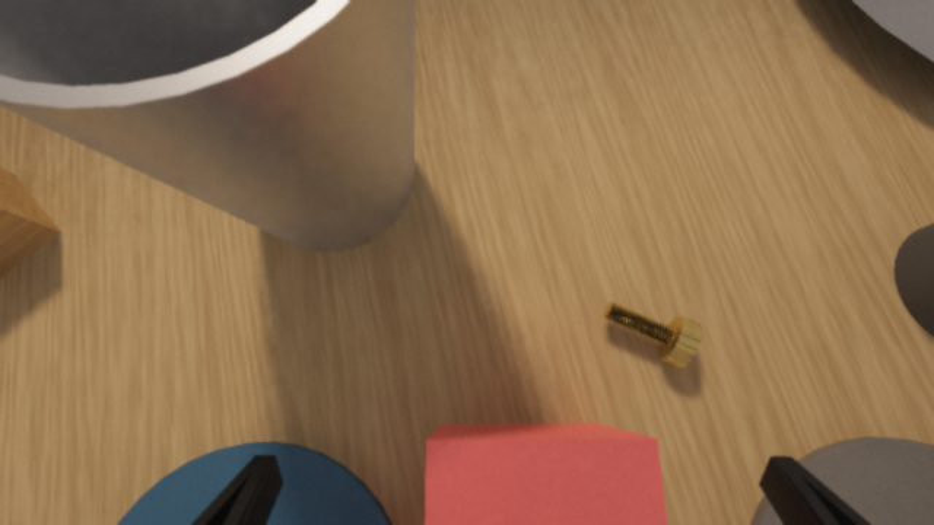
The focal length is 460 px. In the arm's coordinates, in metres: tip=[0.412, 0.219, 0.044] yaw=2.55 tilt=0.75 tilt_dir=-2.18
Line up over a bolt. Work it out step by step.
Bolt: pixel (672, 337)
Going straight down, the gripper lands at: (508, 451)
Gap right in the image ≈ 0.048 m
Gap up in the image ≈ 0.032 m
Image right, in the arm's axes = (cos(yaw), sin(yaw)) = (cos(2.55), sin(2.55)) = (-0.830, 0.558)
Image up, in the arm's axes = (-sin(yaw), cos(yaw)) = (-0.558, -0.830)
Move = gap right · image right + gap up · image up = 0.048 · (-0.830, 0.558) + 0.032 · (-0.558, -0.830) = (-0.058, 0.000) m
Goal = tip + move = (0.412, 0.219) + (-0.058, 0.000) = (0.354, 0.219) m
Length of the move = √((-0.058)² + 0.000²) = 0.058 m
Lined up before the move (within 0.02 m)? 0.058 ≥ 0.02, so no
